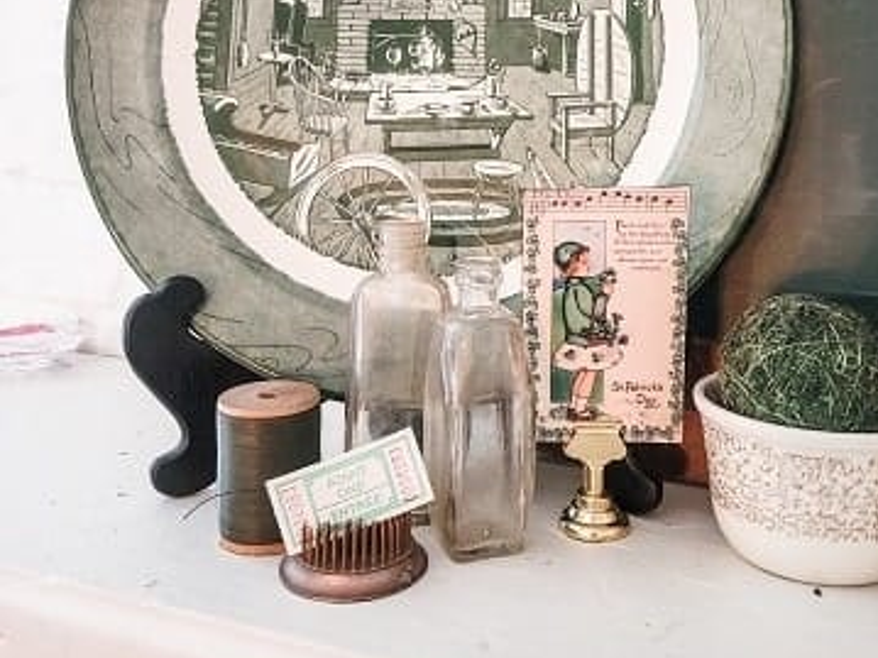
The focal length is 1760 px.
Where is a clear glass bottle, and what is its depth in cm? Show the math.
Position in the image: (480, 419)
Edges: (478, 258), (480, 556)
Span in the image = sqrt((480 - 478)^2 + (556 - 258)^2) = 298 px
Physical span: about 11.3 cm
Depth = focal length * physical span / span in the image = 1760 * 11.3 / 298 = 66.7 cm
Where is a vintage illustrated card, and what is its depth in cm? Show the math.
Position in the image: (607, 306)
Edges: (602, 189), (629, 441)
Span in the image = sqrt((629 - 602)^2 + (441 - 189)^2) = 253 px
Physical span: about 9.8 cm
Depth = focal length * physical span / span in the image = 1760 * 9.8 / 253 = 68.2 cm
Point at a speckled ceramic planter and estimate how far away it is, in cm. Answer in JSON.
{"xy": [822, 490], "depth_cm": 63.2}
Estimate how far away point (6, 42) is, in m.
0.92
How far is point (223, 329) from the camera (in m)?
0.74
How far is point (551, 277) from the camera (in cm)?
68.6
